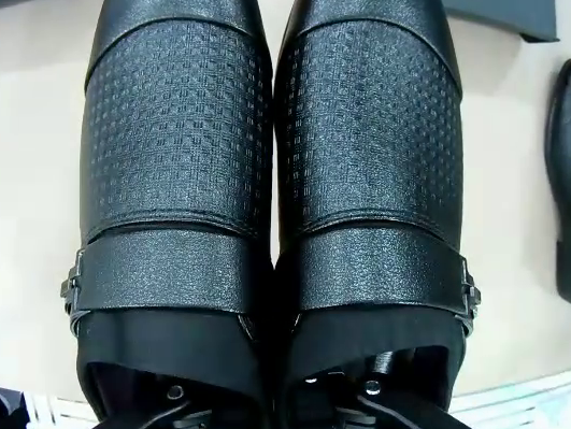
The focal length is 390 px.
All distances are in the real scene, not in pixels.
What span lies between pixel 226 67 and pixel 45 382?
360mm

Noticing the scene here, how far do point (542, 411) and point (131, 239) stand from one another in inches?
28.17

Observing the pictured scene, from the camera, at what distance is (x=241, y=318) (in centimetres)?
10.3

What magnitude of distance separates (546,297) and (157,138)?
0.424 metres

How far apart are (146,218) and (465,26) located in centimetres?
37.4

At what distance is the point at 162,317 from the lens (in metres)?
0.095

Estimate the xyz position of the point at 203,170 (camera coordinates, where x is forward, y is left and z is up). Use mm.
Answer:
(109, 23, 13)

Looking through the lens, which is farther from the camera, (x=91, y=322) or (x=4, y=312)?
(x=4, y=312)

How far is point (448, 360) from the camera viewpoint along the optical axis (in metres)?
0.105

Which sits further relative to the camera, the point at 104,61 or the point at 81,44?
the point at 81,44

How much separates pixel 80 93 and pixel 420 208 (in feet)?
1.030

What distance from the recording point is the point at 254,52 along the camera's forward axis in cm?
12.7

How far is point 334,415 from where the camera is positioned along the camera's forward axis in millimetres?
89

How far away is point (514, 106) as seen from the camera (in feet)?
1.130

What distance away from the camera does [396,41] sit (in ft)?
0.397

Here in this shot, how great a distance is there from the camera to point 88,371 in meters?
0.097

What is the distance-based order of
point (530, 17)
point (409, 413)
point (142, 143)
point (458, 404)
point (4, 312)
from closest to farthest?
point (409, 413)
point (142, 143)
point (530, 17)
point (4, 312)
point (458, 404)

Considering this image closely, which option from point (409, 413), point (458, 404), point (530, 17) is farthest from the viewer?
point (458, 404)

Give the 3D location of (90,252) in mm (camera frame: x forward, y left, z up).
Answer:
(105, 57, -11)

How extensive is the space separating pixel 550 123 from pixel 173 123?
1.316ft

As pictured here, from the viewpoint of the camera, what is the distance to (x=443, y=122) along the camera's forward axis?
12.4 cm

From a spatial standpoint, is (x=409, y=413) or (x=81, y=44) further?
(x=81, y=44)

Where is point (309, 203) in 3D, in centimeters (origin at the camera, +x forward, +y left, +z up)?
(11.9, -0.7, 0.3)
